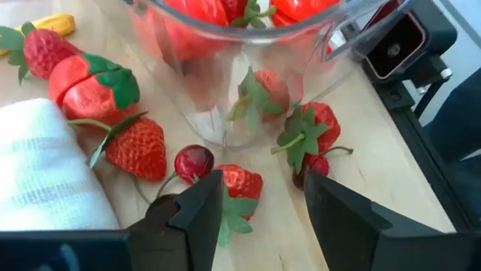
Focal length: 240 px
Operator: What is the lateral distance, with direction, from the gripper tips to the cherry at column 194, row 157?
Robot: 0.04 m to the left
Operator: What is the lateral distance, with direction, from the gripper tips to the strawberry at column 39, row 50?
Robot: 0.13 m to the left
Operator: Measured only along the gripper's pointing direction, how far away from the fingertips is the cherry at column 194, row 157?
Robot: 0.03 m
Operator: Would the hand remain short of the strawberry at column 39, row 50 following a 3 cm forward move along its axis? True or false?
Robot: true
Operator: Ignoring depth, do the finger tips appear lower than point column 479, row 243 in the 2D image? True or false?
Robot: false
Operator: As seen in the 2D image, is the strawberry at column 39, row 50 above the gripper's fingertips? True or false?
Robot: true
